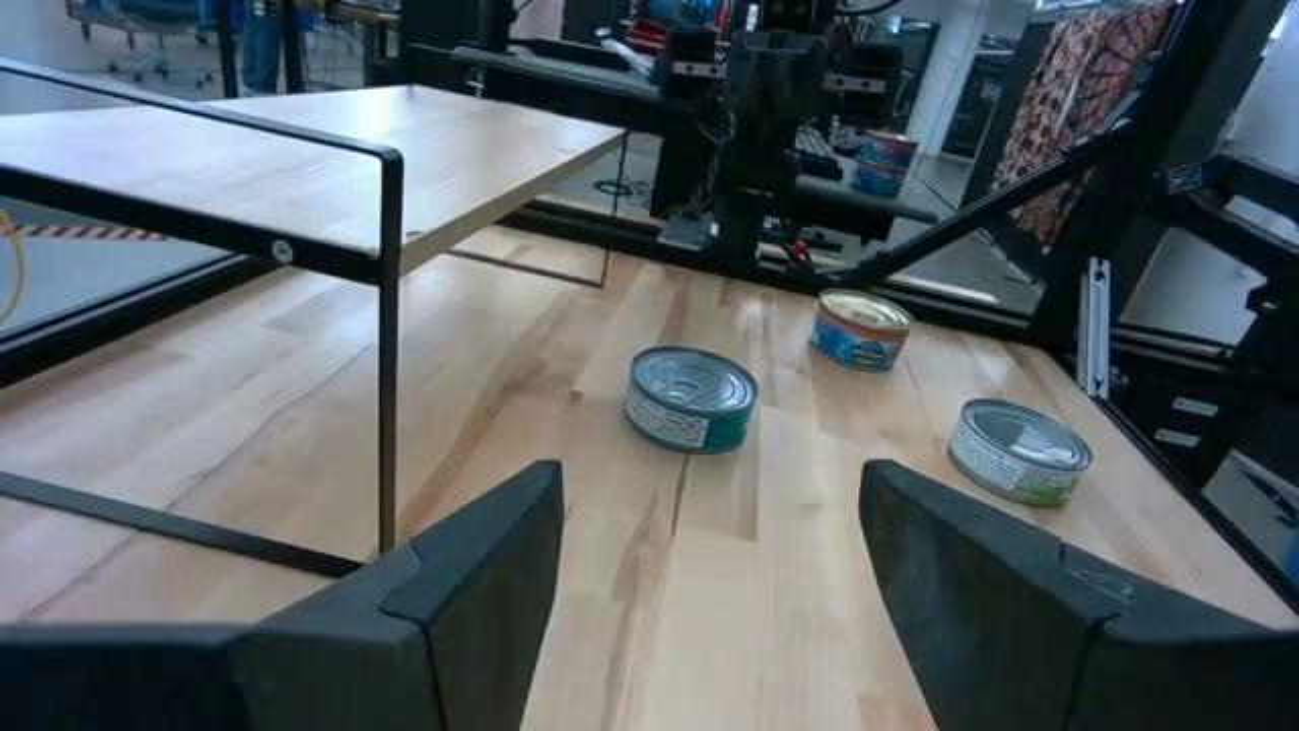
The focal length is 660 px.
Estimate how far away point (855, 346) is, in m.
0.57
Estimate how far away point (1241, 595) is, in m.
0.38
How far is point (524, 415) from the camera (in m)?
0.41
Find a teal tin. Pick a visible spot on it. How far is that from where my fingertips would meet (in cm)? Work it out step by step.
Where the fingertips would meet: pixel (715, 487), depth ≈ 11.0 cm
Teal tin: pixel (693, 388), depth ≈ 42.2 cm
Ahead = object depth - fingertip depth = 42.2 - 11.0 = 31.2 cm
Right of the fingertips ≈ 1.4 cm
Down from the fingertips ≈ -0.8 cm
Total distance = √(ahead² + right² + down²) = √(31.2² + 1.4² + (-0.8)²) = 31.2 cm
